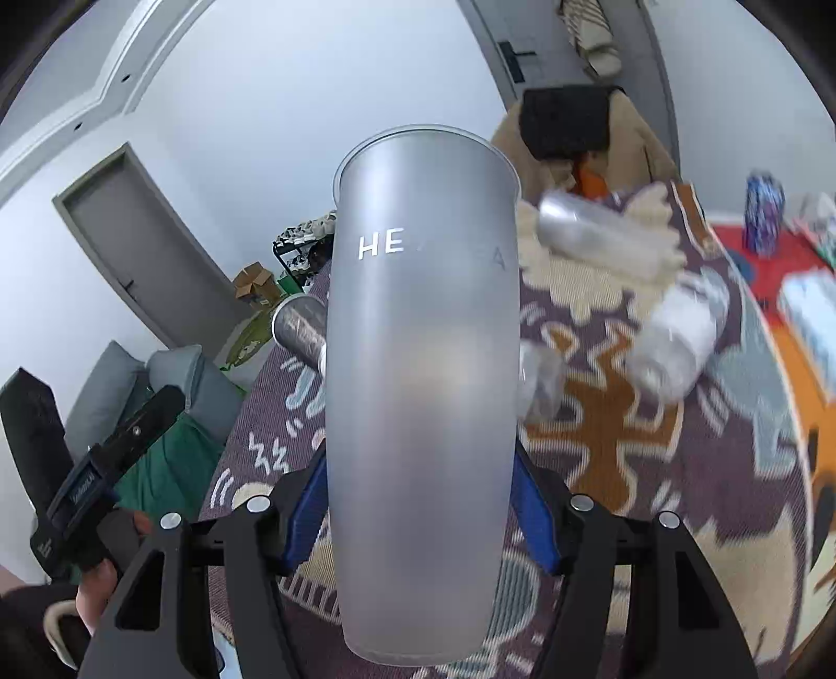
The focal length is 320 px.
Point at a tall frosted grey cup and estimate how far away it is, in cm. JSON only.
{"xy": [422, 376], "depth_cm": 9.2}
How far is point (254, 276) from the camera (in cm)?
250.3
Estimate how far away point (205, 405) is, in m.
1.34
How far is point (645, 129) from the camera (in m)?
0.46
